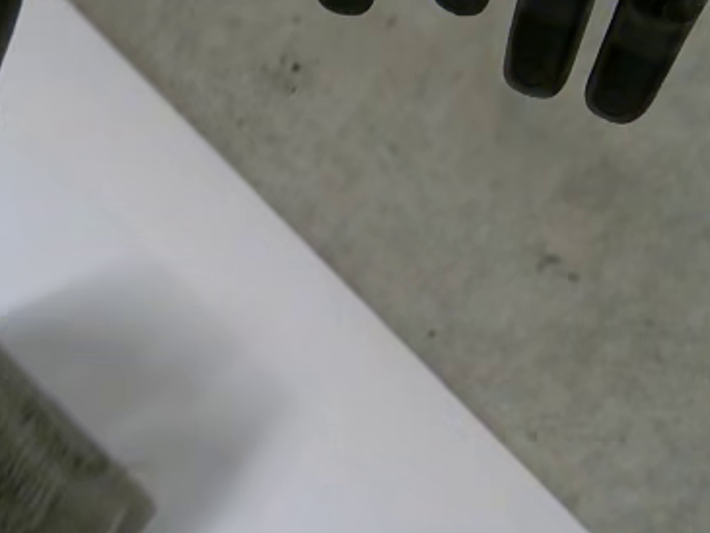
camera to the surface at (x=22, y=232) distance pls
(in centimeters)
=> Approximately 29.8 centimeters.
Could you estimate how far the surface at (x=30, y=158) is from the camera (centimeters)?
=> Close to 34.1 centimeters.
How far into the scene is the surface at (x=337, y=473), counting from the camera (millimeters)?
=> The surface at (x=337, y=473) sits about 334 millimeters away.
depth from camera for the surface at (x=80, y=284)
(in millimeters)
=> Around 301 millimeters.
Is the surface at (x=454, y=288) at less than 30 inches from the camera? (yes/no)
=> Yes
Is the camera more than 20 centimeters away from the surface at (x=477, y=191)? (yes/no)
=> Yes
